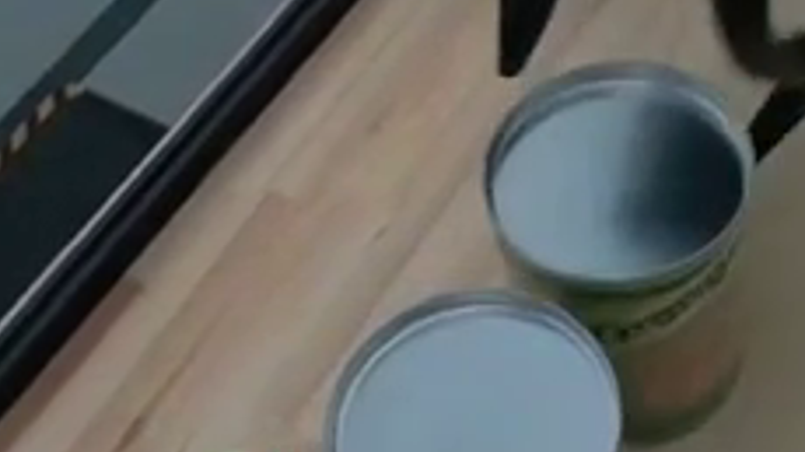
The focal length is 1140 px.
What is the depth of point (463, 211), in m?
0.579
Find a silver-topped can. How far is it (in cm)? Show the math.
Pixel: (621, 152)
Opposite edges: (555, 300), (750, 164)
Size in the image = sqrt((750 - 555)**2 + (300 - 164)**2) = 238 px
Physical size ~ 5.9 cm
Depth = focal length * physical size / size in the image = 1140 * 5.9 / 238 = 28.3 cm
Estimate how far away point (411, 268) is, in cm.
56.7
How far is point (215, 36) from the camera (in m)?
1.853
